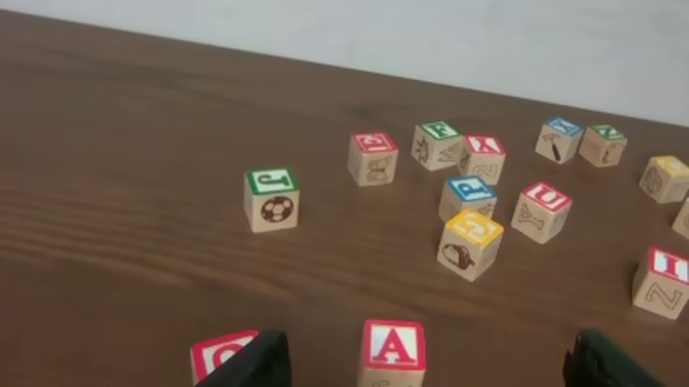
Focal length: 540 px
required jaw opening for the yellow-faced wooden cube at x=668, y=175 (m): 0.038
